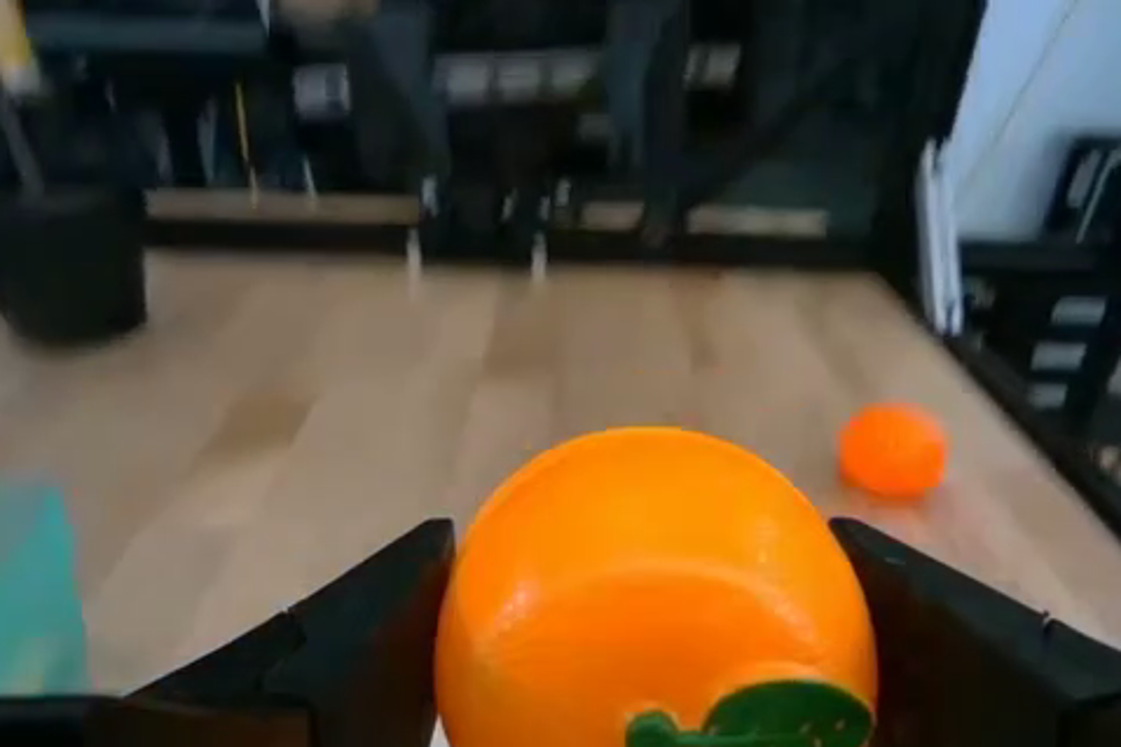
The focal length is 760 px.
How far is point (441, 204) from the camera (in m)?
0.68
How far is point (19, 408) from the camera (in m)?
0.44
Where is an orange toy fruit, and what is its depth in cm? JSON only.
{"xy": [654, 663], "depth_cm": 7.1}
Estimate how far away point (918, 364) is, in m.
0.54
